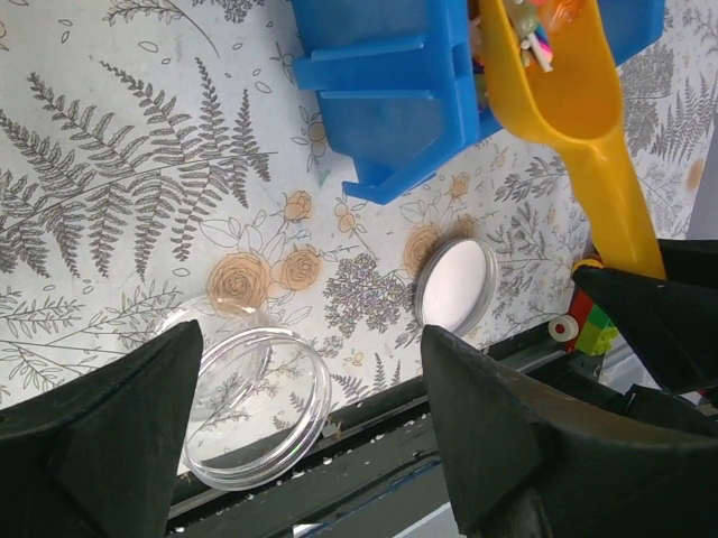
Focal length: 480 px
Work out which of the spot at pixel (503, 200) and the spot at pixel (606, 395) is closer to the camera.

The spot at pixel (503, 200).

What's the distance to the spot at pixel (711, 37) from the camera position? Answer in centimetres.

Roughly 55.1 cm.

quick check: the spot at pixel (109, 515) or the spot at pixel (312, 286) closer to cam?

The spot at pixel (109, 515).

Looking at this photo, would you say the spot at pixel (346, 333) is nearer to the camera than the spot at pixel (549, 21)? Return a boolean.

False

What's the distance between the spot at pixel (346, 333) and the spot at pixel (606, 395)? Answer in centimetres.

Roughly 30.7 cm.

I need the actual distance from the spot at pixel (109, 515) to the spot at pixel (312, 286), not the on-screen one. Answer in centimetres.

Roughly 23.0 cm.

